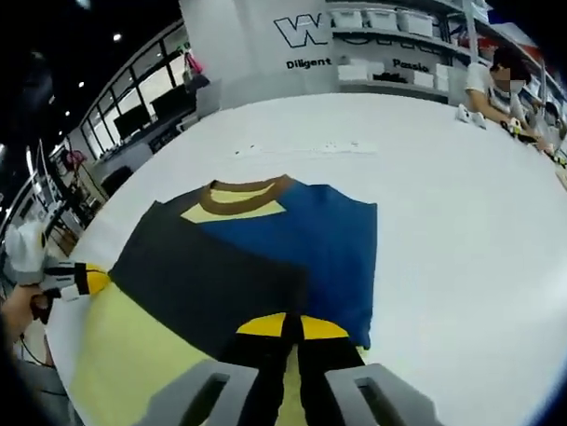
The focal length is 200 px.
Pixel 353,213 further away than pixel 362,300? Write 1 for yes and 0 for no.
1
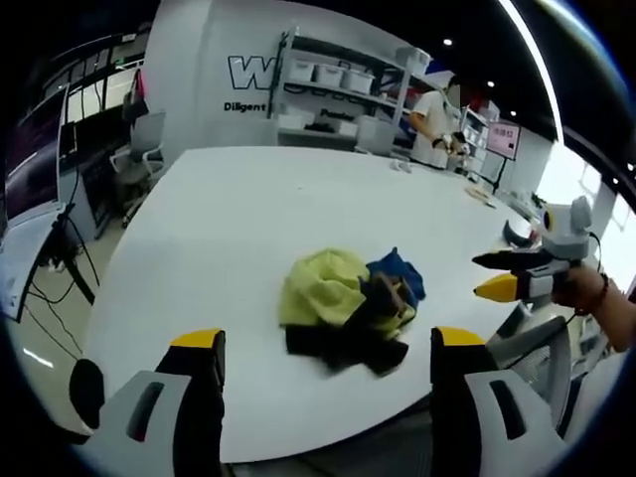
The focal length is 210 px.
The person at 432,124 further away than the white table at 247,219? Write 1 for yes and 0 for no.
1
